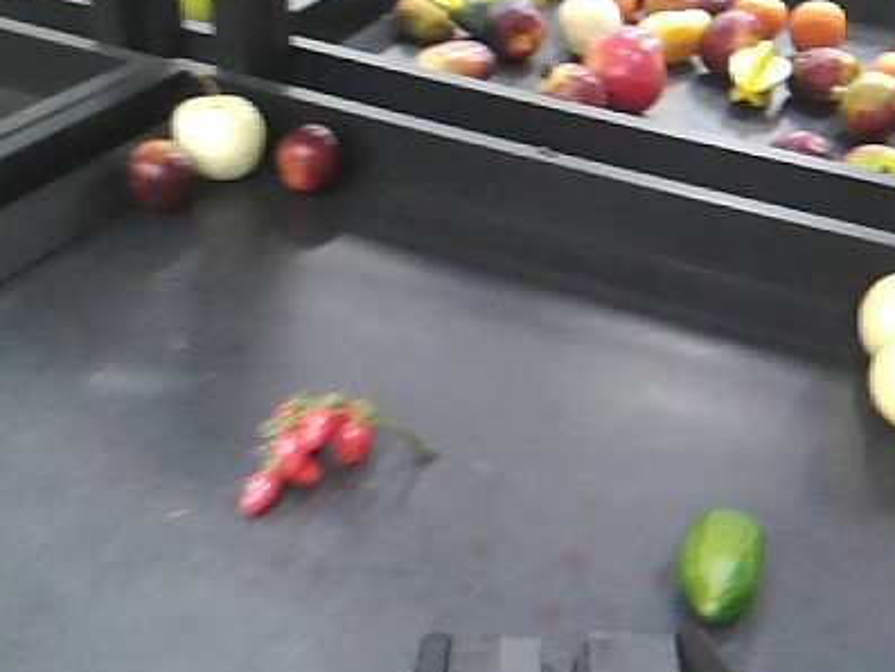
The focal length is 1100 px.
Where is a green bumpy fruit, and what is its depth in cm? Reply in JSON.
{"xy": [722, 555], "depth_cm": 66.2}
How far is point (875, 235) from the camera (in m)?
0.97
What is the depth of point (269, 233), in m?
1.01
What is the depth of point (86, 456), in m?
0.74
